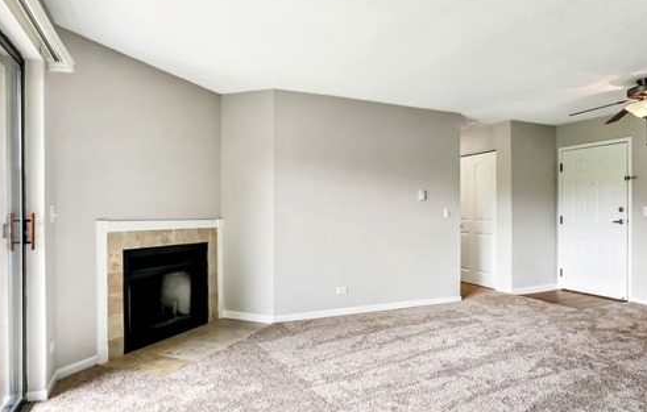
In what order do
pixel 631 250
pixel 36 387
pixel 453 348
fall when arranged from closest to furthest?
pixel 36 387, pixel 453 348, pixel 631 250

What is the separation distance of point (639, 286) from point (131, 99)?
591 cm

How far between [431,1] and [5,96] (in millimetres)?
2498

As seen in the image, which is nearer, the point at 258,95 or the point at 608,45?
the point at 608,45

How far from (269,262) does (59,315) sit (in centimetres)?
182

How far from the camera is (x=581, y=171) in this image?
5.43 meters

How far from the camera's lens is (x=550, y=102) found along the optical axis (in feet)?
14.7

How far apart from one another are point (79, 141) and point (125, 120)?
44cm

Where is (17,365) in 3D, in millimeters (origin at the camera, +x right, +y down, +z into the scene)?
(-1769, 929, 2501)

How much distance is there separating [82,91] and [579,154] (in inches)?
229

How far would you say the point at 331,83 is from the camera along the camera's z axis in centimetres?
403

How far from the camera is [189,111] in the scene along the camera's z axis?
13.3 feet

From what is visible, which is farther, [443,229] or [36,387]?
[443,229]

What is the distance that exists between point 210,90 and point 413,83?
2.07m

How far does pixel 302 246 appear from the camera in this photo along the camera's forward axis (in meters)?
4.32

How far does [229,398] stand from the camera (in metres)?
2.53

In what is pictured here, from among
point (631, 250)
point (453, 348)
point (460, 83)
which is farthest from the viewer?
point (631, 250)

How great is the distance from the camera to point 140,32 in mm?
2965

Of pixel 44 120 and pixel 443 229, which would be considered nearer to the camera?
pixel 44 120

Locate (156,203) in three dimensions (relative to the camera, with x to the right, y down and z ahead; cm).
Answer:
(-145, -2, 368)

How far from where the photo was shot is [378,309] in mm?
4608

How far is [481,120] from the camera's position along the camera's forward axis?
18.0 ft

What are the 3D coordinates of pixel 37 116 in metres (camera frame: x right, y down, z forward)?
(-1.71, -0.54, 2.60)
